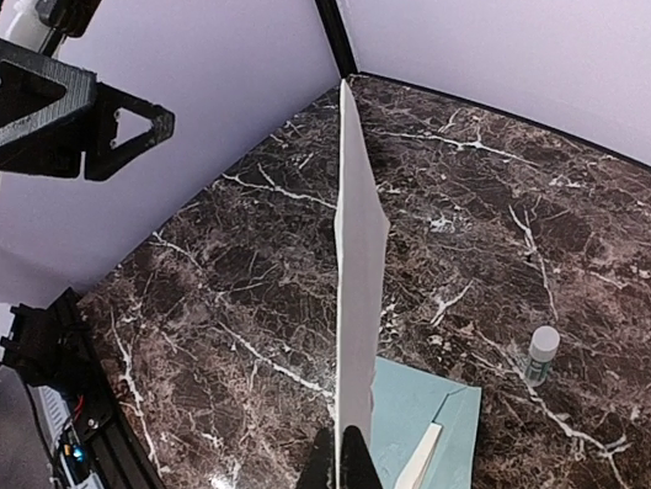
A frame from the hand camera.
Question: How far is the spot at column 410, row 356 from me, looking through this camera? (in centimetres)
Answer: ~42.6 cm

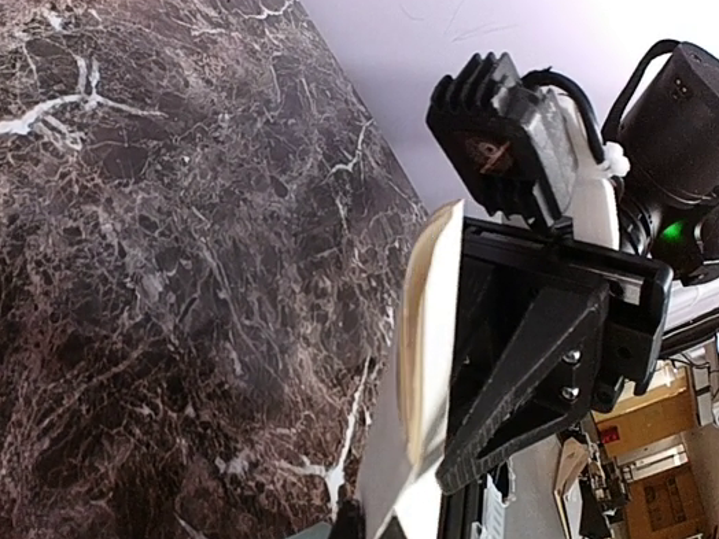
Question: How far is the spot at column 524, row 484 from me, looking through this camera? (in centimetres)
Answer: ~50.1 cm

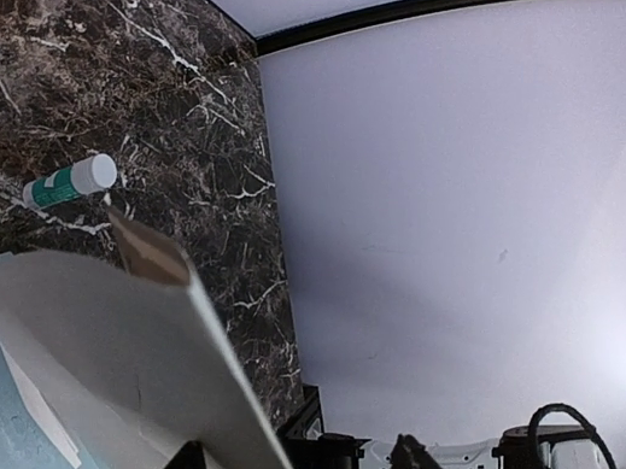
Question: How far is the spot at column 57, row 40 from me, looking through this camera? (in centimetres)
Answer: ~30.1 cm

